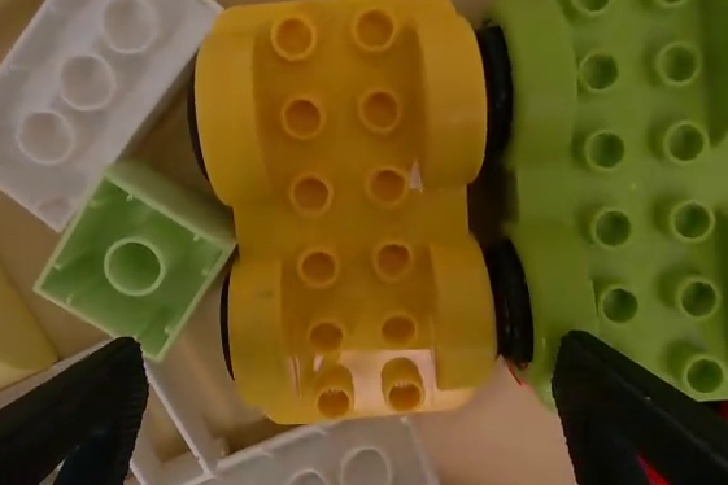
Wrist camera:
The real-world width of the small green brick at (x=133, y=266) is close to 3.2 centimeters.
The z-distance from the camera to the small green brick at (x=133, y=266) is 11.4 centimeters.
